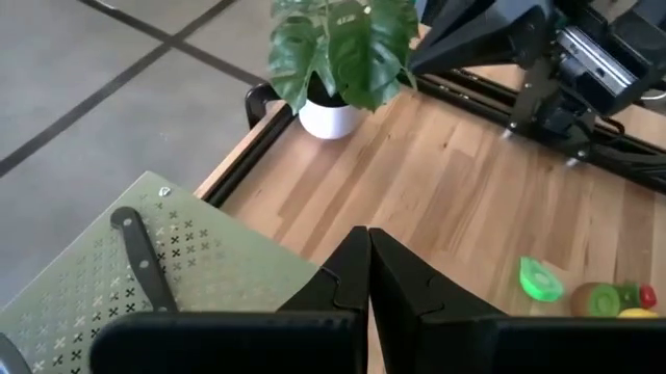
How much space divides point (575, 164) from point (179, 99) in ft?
5.746

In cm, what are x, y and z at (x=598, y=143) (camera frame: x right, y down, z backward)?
(41.4, -7.2, -52.3)

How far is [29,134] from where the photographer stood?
1.565 metres

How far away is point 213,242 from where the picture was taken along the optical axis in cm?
27.4

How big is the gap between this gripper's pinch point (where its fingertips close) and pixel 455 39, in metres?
0.168

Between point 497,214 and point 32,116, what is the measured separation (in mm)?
2093

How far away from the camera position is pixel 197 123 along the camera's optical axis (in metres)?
1.660

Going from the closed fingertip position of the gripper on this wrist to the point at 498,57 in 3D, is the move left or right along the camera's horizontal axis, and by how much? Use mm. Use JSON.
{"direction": "right", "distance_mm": 100}

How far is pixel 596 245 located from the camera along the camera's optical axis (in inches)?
18.01

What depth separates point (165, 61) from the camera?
74.02 inches

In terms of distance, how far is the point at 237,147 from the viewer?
0.509m

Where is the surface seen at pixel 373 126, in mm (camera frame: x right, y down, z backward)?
(61, -103, -547)

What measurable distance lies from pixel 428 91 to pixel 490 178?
18.9cm

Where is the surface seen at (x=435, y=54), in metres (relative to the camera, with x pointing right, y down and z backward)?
(0.065, -0.088, -0.217)

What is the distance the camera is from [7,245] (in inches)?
50.14

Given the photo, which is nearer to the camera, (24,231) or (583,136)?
(583,136)

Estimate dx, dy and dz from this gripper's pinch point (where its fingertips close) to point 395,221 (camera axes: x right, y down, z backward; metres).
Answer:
(0.073, 0.025, -0.351)

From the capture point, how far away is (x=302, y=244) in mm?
436

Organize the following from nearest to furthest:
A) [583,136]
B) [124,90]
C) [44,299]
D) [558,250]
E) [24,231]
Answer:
[44,299] < [558,250] < [583,136] < [24,231] < [124,90]

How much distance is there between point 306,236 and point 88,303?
0.247m

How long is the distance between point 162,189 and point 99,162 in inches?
59.91

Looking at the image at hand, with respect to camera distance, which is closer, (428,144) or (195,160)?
(428,144)

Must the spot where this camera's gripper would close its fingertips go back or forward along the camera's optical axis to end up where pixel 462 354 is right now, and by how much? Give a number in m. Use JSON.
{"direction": "back", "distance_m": 0.066}

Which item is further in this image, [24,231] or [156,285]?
[24,231]

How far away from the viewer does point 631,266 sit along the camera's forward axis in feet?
1.456

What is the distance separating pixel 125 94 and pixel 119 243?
1.827m

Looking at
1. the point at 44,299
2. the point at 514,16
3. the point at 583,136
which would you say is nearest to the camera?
the point at 514,16
